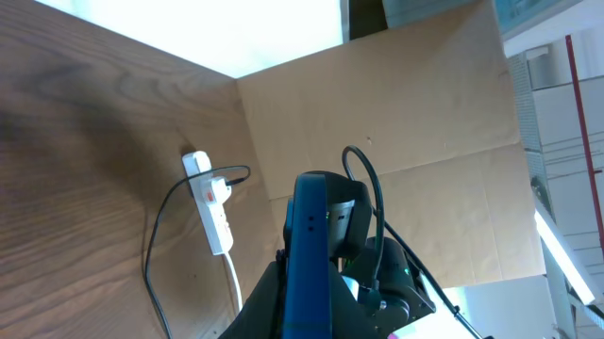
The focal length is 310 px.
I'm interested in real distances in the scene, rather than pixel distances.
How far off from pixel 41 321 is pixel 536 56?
3.497 meters

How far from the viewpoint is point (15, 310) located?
0.264 meters

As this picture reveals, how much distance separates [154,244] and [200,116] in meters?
0.334

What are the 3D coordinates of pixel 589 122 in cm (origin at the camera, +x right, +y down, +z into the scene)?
(224.8, -37.3, 239.6)

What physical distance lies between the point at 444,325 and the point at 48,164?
443 millimetres

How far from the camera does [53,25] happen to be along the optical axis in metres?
0.368

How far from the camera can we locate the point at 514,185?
0.857 meters

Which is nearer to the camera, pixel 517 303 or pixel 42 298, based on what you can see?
pixel 42 298

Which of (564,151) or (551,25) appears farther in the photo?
(564,151)

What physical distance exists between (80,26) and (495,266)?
1.109 metres

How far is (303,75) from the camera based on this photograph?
3.060 ft

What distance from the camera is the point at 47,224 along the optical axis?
30.6 centimetres

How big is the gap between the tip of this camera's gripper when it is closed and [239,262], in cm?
65.3

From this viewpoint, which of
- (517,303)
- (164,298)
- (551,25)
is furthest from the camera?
(517,303)

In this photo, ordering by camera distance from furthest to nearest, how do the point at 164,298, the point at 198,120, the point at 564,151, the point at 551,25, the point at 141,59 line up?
the point at 564,151 > the point at 551,25 > the point at 198,120 > the point at 141,59 > the point at 164,298

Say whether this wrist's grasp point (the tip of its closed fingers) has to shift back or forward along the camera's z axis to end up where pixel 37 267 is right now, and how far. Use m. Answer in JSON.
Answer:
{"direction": "forward", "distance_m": 0.193}

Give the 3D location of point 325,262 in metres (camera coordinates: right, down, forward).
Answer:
(0.005, 0.023, 0.078)

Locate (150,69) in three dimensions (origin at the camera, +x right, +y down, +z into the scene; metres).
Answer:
(-0.276, -0.181, 0.545)

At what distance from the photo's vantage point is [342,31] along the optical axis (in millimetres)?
788

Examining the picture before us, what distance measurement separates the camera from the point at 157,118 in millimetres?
529

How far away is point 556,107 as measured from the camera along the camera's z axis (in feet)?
8.156

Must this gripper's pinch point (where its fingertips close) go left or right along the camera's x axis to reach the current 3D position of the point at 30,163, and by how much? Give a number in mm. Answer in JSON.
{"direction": "left", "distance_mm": 274}

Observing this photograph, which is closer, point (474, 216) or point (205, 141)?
point (205, 141)

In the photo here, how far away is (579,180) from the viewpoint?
8.181 ft

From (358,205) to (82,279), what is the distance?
0.306 metres

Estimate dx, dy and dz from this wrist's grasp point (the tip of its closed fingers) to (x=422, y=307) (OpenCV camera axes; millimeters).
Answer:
(109, 92, 183)

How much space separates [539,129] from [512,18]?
0.963 metres
